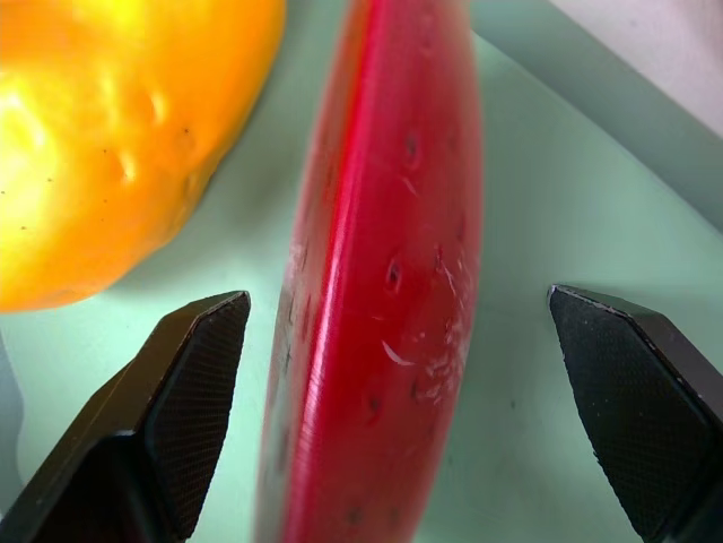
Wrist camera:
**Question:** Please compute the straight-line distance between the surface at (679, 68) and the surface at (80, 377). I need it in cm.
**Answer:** 18.0 cm.

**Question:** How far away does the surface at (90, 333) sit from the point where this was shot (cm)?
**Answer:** 13.4 cm.

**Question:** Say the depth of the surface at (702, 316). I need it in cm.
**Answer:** 9.5 cm.

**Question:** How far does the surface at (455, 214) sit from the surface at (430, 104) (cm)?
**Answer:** 1.6 cm.

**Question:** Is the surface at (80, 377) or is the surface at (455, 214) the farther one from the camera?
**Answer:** The surface at (80, 377).

